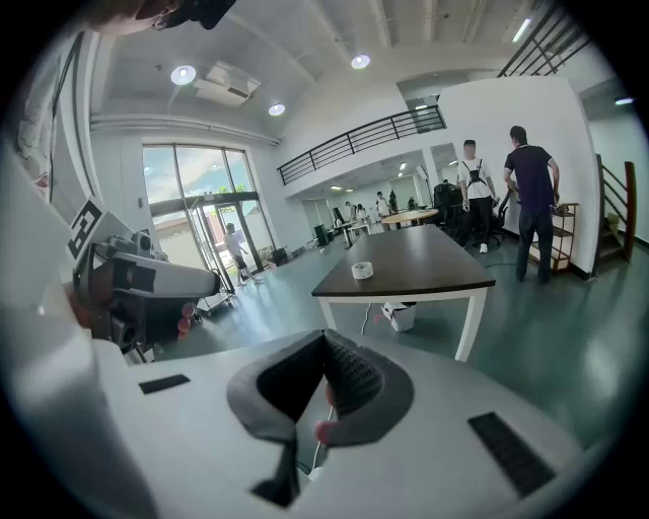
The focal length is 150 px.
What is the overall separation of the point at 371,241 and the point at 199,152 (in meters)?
4.594

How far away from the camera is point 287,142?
4559 mm

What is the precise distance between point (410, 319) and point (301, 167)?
523.2 centimetres

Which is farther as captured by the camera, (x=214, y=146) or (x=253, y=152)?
(x=253, y=152)

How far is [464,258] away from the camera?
53.0 cm

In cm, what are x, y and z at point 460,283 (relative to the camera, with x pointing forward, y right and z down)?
(40.8, 46.7, 9.5)

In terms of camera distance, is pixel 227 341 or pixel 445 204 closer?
pixel 227 341

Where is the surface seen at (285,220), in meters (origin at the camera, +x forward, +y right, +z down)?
(5.107, -1.278, -1.195)

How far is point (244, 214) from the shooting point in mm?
4061

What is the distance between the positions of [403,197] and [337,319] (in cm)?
612.0

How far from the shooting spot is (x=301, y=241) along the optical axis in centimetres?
570.1

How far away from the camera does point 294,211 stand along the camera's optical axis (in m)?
5.562

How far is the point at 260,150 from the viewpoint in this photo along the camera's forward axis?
428.6 cm

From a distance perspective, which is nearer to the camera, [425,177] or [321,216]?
[425,177]

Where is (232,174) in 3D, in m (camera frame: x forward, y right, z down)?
(3.726, -2.580, -2.310)

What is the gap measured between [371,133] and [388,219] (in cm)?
313.8

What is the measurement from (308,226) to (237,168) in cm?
337.0

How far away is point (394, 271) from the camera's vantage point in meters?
0.670

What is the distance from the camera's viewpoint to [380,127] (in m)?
3.346

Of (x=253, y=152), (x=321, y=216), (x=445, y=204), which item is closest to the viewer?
(x=445, y=204)

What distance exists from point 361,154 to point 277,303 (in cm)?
433.1

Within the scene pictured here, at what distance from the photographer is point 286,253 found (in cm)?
470.1

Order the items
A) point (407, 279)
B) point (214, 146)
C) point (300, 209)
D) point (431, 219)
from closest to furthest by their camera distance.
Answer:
1. point (407, 279)
2. point (431, 219)
3. point (214, 146)
4. point (300, 209)
